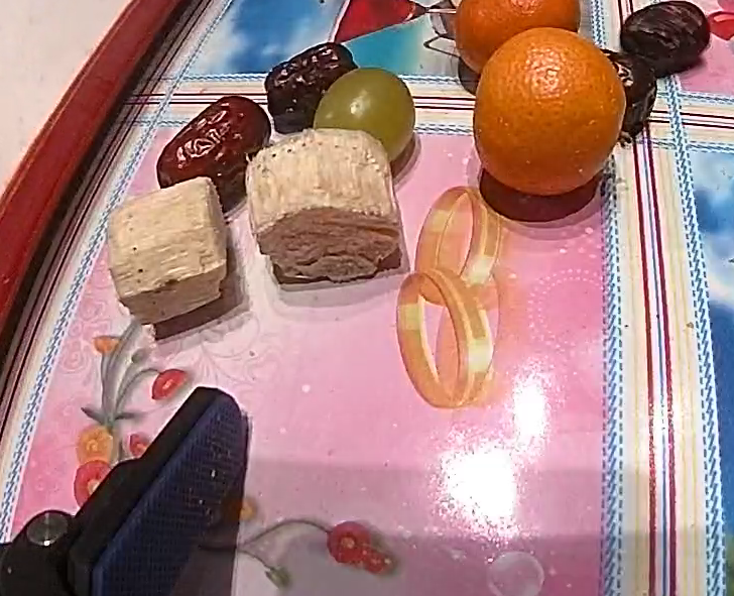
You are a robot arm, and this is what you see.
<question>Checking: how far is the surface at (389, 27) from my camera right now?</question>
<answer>The camera is 17.9 centimetres from the surface at (389, 27).</answer>
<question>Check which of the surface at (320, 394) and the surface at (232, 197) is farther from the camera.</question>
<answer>That's the surface at (232, 197).</answer>
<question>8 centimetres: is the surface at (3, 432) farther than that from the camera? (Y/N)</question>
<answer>Y</answer>
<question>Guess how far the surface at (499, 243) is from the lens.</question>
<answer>About 13.5 centimetres.</answer>
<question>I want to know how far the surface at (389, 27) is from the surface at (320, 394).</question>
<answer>Around 11.6 centimetres.</answer>
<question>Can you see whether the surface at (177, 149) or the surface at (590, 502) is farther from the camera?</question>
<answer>The surface at (177, 149).</answer>
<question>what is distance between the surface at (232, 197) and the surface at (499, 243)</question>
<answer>Estimated: 6.8 centimetres.</answer>
